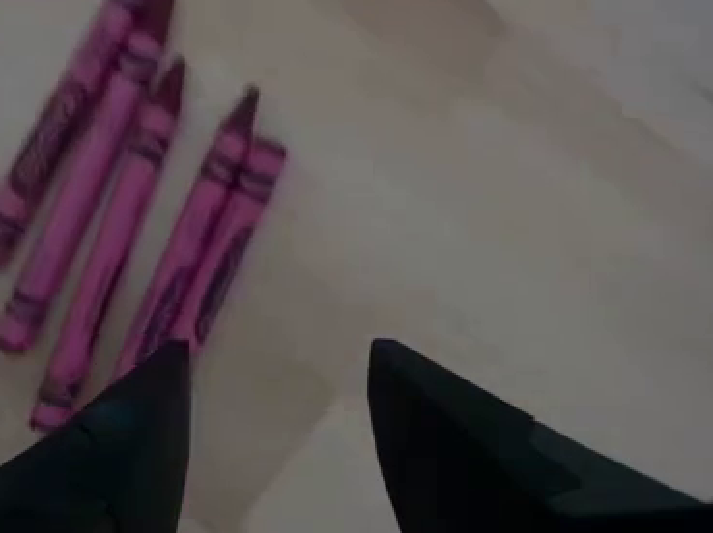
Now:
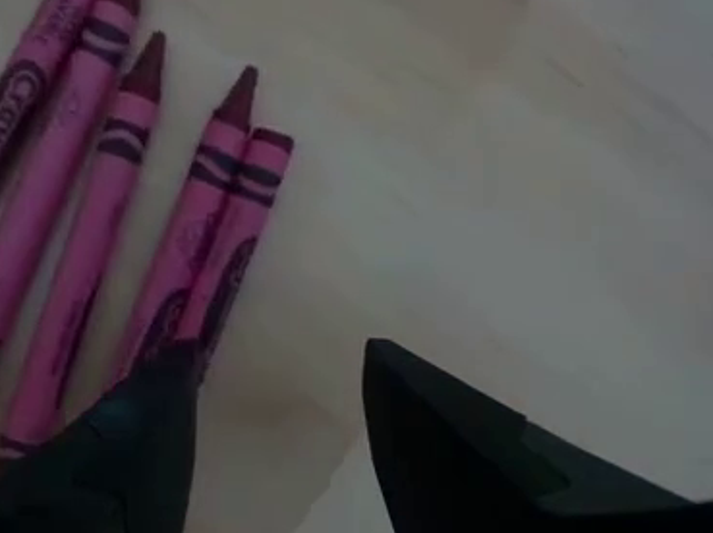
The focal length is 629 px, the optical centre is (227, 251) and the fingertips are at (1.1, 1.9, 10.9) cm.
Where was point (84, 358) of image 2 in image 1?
[111, 315]
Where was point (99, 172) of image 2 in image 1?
[128, 171]
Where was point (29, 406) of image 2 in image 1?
[68, 352]
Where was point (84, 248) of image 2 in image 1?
[113, 232]
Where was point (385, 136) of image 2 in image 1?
[369, 144]
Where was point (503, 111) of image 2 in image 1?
[478, 124]
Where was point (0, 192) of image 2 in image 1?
[52, 183]
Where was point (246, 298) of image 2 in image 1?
[243, 275]
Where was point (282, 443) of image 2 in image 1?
[274, 394]
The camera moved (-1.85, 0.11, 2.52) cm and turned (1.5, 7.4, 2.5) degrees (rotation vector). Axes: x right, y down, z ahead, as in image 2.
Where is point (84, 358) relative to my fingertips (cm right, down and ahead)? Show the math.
Same point in image 1: (111, 315)
Lens distortion: small
With the camera's turn undone = (111, 315) rotated by (-1.5, -7.4, -2.5) degrees = (27, 341)
Parallax in x = 27 - 84 = -57 px
Pixels from centre = 27 - 227 = -200 px
Depth = (focal length · move right - pixels from centre · move ahead) / parallax = (629 · (-1.85) - (-200) · 2.52) / (-57) = (-1163.65 - (-504)) / (-57) = -659.65 / (-57) = 11.6 cm
Right of the camera = (x - centre x) · depth / focal length = (84 - 227) · 11.6 / 629 = -2.6 cm
Down from the camera = (y - centre y) · depth / focal length = (358 - 251) · 11.6 / 629 = 2.0 cm
Offset = (right, down, depth) - fingertips = (-2.6, 2.0, 11.6) - (1.1, 1.9, 10.9) = (-3.7, 0.1, 0.7) cm
Is that point where the fingertips would close? maybe
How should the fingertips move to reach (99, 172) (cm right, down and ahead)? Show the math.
Same point in image 1: (128, 171)
Lens distortion: small
With the camera's turn undone = (128, 171) rotated by (-1.5, -7.4, -2.5) degrees = (40, 192)
Parallax in x = 40 - 99 = -59 px
Pixels from centre = 40 - 227 = -187 px
Depth = (focal length · move right - pixels from centre · move ahead) / parallax = (629 · (-1.85) - (-187) · 2.52) / (-59) = (-1163.65 - (-471.24)) / (-59) = -692.41 / (-59) = 11.7 cm
Right of the camera = (x - centre x) · depth / focal length = (99 - 227) · 11.7 / 629 = -2.4 cm
Down from the camera = (y - centre y) · depth / focal length = (172 - 251) · 11.7 / 629 = -1.5 cm
Offset = (right, down, depth) - fingertips = (-2.4, -1.5, 11.7) - (1.1, 1.9, 10.9) = (-3.5, -3.4, 0.8) cm
Is that point where the fingertips would close? no
